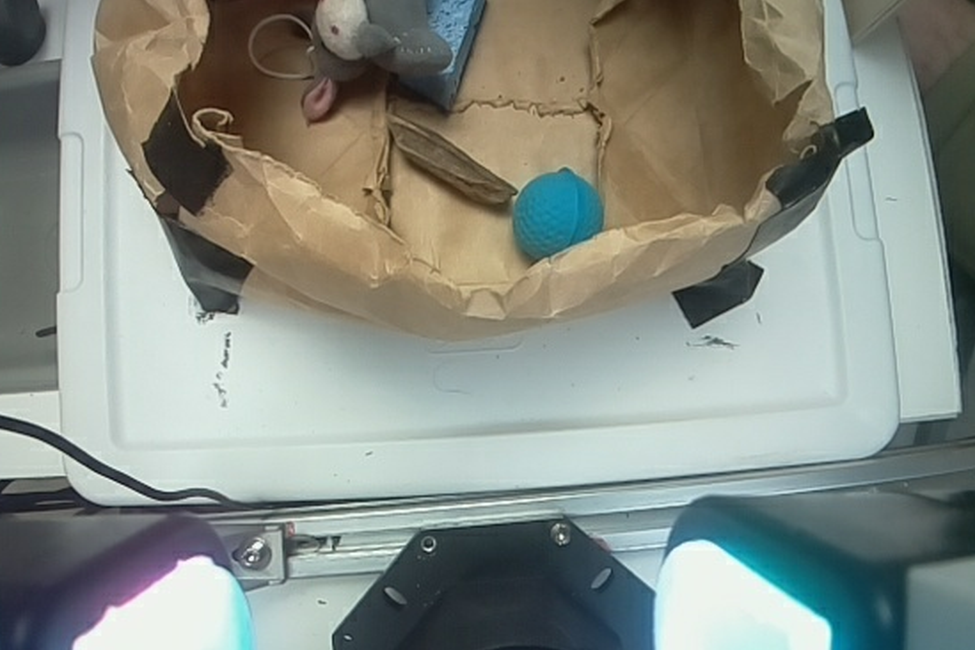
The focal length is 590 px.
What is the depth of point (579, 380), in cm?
27.8
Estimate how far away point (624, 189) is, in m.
0.27
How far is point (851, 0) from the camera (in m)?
0.28
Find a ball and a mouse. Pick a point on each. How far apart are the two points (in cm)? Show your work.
Ball: at (558, 210), depth ≈ 24.7 cm
Mouse: at (372, 9), depth ≈ 24.5 cm
Offset in the image plane ≈ 11.7 cm
Depth offset = 24.7 − 24.5 = 0.2 cm
Total distance = √(offset in the image plane² + depth offset²) = √(11.7² + 0.2²) = 11.7 cm
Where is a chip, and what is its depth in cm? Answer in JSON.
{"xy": [451, 166], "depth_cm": 27.8}
